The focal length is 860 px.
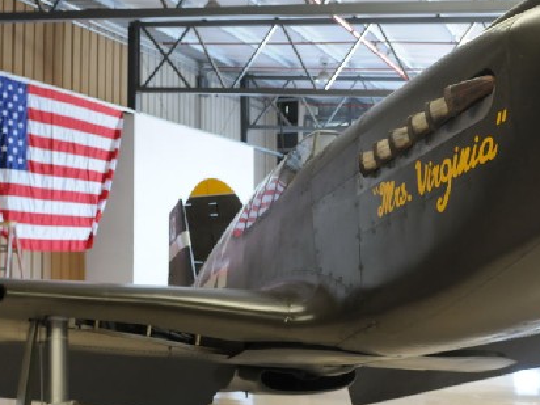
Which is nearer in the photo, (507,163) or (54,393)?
(507,163)

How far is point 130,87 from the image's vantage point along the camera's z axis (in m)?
13.7

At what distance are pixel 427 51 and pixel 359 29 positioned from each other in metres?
2.09

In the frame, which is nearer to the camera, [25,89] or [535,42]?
[535,42]

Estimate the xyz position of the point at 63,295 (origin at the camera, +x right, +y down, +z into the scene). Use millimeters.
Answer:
(-682, 308, 2858)

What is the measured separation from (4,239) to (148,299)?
8.26 m

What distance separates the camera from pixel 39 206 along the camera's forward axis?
1057 cm

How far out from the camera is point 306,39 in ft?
52.8

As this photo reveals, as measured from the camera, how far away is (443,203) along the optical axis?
2456mm

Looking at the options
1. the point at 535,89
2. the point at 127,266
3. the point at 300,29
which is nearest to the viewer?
the point at 535,89

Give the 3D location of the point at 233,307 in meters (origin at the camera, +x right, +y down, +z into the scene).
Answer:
(-0.13, 0.37, 3.03)

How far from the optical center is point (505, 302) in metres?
2.43

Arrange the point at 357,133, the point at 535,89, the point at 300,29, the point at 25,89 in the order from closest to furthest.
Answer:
the point at 535,89, the point at 357,133, the point at 25,89, the point at 300,29

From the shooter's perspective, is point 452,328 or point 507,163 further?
point 452,328

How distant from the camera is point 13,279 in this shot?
2.91 meters

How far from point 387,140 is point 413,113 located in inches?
5.4

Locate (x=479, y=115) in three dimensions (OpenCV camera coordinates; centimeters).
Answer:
(57, -24, 232)

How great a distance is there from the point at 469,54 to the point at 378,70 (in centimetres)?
1651

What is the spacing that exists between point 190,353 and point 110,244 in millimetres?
9786

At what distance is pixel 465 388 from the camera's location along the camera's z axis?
7234 mm

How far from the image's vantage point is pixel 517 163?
219cm

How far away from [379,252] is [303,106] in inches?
785

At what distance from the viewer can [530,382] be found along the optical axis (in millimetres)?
7538
